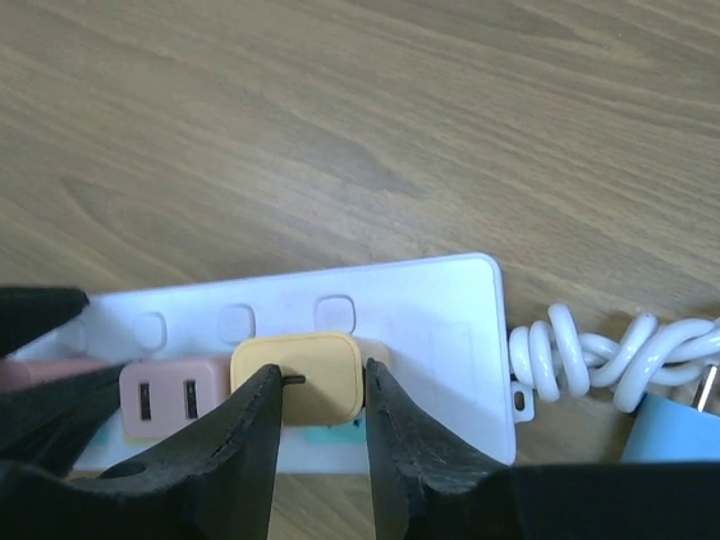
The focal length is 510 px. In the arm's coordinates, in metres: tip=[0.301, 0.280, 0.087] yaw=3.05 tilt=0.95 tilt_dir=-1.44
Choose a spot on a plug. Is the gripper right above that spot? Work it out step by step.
Plug: pixel (322, 364)
Going straight down, the gripper lands at: (323, 376)
Gap right in the picture ≈ 0.001 m
Gap up in the picture ≈ 0.004 m
Picture right, in the arm's axes = (cos(yaw), sin(yaw)) = (cos(3.05), sin(3.05)) = (-0.996, 0.091)
Picture up, in the arm's axes = (-sin(yaw), cos(yaw)) = (-0.091, -0.996)
Move = gap right × picture right + gap up × picture up = 0.001 × (-0.996, 0.091) + 0.004 × (-0.091, -0.996) = (-0.001, -0.004) m
New position = tip + move = (0.301, 0.280) + (-0.001, -0.004) = (0.300, 0.276) m
Length of the move = √((-0.001)² + (-0.004)²) = 0.004 m
Lined up (within 0.02 m)? 0.004 < 0.02, so yes
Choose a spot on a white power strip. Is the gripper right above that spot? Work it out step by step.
White power strip: pixel (434, 310)
Going straight down, the gripper lands at: (323, 376)
Gap right in the picture ≈ 0.027 m
Gap up in the picture ≈ 0.021 m
Picture right, in the arm's axes = (cos(yaw), sin(yaw)) = (cos(3.05), sin(3.05)) = (-0.996, 0.091)
Picture up, in the arm's axes = (-sin(yaw), cos(yaw)) = (-0.091, -0.996)
Move = gap right × picture right + gap up × picture up = 0.027 × (-0.996, 0.091) + 0.021 × (-0.091, -0.996) = (-0.029, -0.018) m
New position = tip + move = (0.301, 0.280) + (-0.029, -0.018) = (0.272, 0.262) m
Length of the move = √((-0.029)² + (-0.018)²) = 0.034 m
Lined up (within 0.02 m)? 0.034 ≥ 0.02, so no
